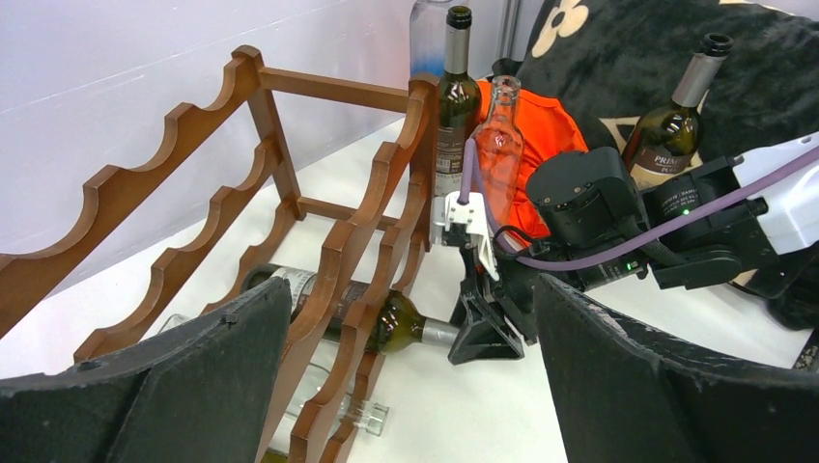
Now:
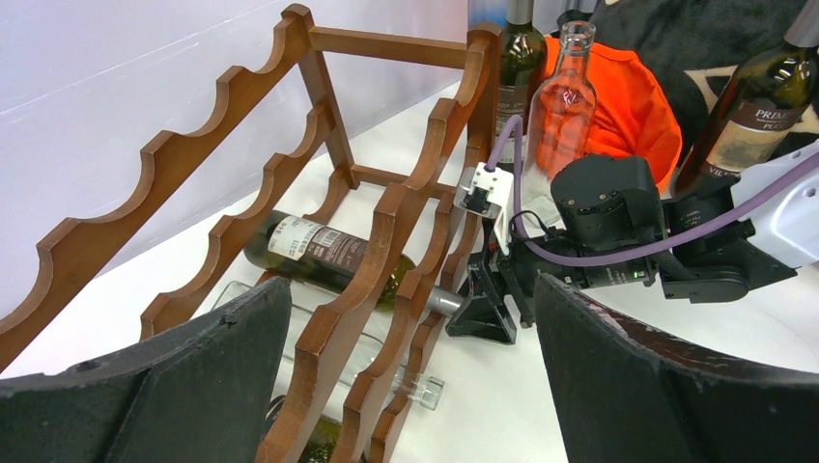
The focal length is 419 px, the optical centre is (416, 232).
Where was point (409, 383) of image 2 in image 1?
[355, 410]
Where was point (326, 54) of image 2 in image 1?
[275, 93]
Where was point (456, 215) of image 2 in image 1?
[399, 247]
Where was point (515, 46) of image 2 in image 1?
[452, 92]
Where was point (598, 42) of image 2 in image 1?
[526, 90]
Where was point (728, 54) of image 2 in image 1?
[632, 107]
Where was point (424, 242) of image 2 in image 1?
[369, 274]
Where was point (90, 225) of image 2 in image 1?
[26, 260]
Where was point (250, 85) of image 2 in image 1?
[199, 121]
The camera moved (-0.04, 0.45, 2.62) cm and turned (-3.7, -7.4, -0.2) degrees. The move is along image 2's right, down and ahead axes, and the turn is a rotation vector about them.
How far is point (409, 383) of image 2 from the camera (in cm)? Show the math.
In image 1: (355, 410)
Lens distortion: small
Corrected for the turn = (355, 410) rotated by (3.7, 7.4, 0.2) degrees = (410, 377)
Parallax in y = 377 - 383 = -6 px, too small to triangulate
Depth ≈ 41.6 cm
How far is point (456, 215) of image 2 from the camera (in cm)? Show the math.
In image 1: (399, 247)
Lens distortion: small
Corrected for the turn = (399, 247) rotated by (3.7, 7.4, 0.2) degrees = (453, 220)
Parallax in y = 220 - 215 = 5 px, too small to triangulate
Depth ≈ 41.3 cm
